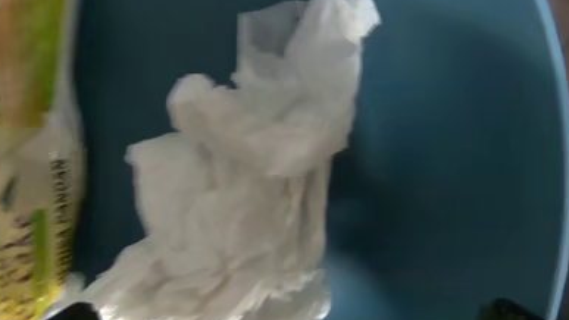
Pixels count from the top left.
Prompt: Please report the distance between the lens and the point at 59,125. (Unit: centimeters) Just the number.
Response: 11.2

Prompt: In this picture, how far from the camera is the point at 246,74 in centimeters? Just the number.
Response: 11.0

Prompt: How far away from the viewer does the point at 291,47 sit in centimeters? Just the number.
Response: 11.2

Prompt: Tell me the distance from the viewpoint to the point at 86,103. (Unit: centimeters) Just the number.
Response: 12.6

